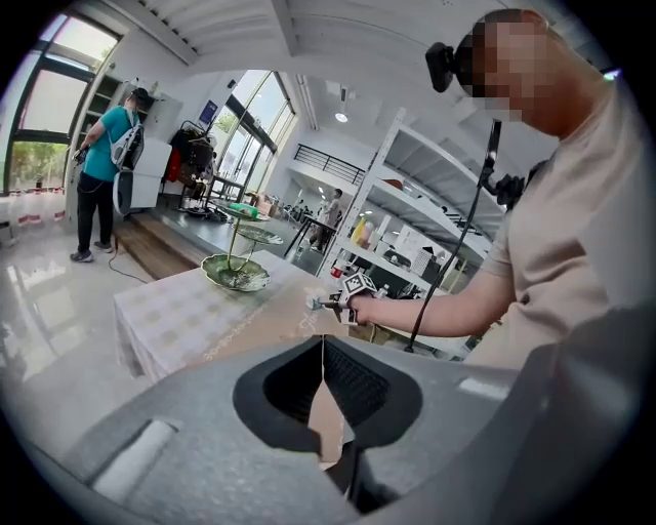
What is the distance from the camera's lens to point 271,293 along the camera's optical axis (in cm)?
57.1

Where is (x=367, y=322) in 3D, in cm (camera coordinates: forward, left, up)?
(42.9, -12.7, -18.4)

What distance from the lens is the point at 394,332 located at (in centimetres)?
108.8

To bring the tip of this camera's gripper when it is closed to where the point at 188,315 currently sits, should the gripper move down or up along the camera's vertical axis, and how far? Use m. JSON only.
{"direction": "down", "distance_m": 0.084}

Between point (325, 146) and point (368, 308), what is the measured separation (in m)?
7.47

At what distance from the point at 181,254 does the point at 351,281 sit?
5.940 ft

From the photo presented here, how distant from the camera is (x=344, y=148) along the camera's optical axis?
19.026 ft

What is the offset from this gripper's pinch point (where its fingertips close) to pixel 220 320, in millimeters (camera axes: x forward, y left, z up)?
(238, 279, -105)

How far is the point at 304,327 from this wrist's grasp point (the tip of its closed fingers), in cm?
41.5

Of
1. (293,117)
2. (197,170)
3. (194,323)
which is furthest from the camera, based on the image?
(293,117)

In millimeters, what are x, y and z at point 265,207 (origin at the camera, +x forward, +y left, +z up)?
(5560, 2223, 2009)

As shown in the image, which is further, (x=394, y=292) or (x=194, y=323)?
(x=394, y=292)

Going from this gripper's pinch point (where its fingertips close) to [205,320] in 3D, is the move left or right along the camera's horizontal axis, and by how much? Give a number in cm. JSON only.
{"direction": "left", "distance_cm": 30.7}

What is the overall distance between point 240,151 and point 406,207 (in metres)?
5.10

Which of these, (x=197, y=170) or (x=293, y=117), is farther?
(x=293, y=117)

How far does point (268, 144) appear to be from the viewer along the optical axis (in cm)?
457.6

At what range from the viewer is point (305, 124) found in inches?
218.08

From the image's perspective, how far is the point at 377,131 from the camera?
5118 millimetres

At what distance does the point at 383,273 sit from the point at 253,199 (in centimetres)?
545.5

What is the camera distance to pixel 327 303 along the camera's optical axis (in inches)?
20.51

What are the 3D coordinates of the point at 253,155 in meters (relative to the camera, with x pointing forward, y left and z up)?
(4.407, 2.385, 3.554)

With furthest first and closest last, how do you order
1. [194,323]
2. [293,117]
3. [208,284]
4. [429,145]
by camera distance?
[293,117] > [429,145] > [208,284] > [194,323]

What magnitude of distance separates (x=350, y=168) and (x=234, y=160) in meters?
4.49

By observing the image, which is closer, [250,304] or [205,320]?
[205,320]

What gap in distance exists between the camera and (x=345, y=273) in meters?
1.92

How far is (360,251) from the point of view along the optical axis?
3.124 ft

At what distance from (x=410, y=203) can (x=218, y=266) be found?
100.9 centimetres
